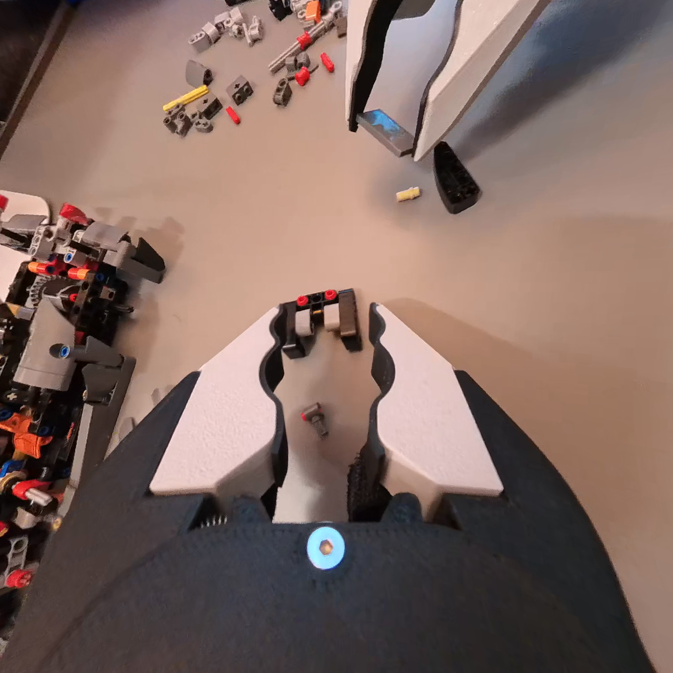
depth to the spot at pixel (510, 65)	17.4 cm
distance from the spot at pixel (510, 65) to the spot at pixel (274, 443)	23.3 cm
the spot at pixel (274, 443) compared to the spot at pixel (104, 132), nearer	The spot at pixel (274, 443)
viewer distance to the spot at pixel (306, 38)	21.1 cm
the spot at pixel (376, 60) distance from lens	13.3 cm
distant one of the spot at pixel (104, 177), the spot at pixel (112, 489)	The spot at pixel (104, 177)
straight-line distance the spot at pixel (104, 132) to the spot at pixel (306, 38)	18.8 cm
